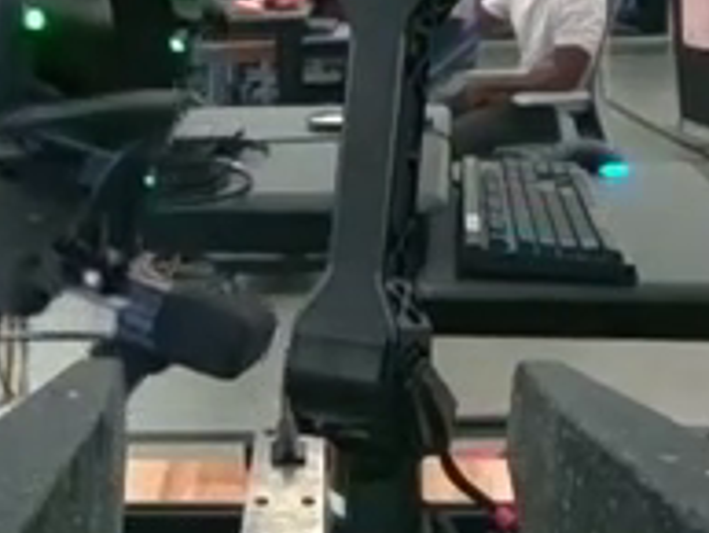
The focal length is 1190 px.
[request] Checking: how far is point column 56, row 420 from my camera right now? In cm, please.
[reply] 8.9
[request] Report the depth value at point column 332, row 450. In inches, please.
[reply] 30.5
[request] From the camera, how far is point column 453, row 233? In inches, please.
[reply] 48.0
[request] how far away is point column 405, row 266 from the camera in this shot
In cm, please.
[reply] 73.7
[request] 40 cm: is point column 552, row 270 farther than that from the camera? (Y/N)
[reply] Y
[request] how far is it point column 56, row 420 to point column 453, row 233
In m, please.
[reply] 1.138
